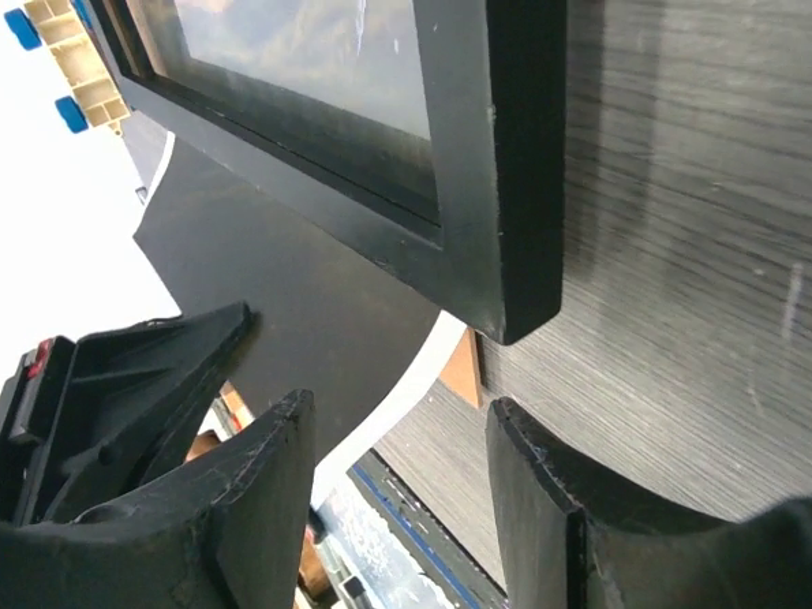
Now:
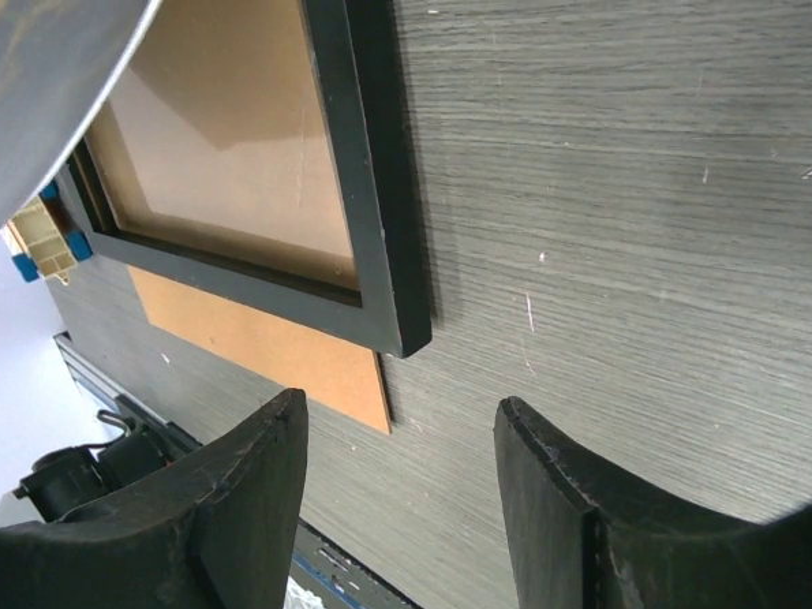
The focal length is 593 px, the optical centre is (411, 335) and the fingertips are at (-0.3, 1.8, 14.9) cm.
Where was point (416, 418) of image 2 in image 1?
[514, 392]
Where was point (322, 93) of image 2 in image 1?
out of view
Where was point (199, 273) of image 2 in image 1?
[232, 151]
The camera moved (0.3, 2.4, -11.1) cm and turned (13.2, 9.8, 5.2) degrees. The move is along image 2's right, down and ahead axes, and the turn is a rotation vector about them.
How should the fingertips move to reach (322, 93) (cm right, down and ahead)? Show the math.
Same point in image 1: out of view, so can't triangulate
Depth by eye ~ 21.6 cm
Right of the camera = (x - centre x) * depth / focal length = (322 - 411) * 21.6 / 593 = -3.2 cm
Down from the camera = (y - centre y) * depth / focal length = (93 - 335) * 21.6 / 593 = -8.8 cm
From the fingertips = (right, down, depth) - fingertips = (-3.2, -8.8, 21.6) - (-0.3, 1.8, 14.9) = (-2.9, -10.6, 6.7) cm
Would closing now pinch that exact spot? no
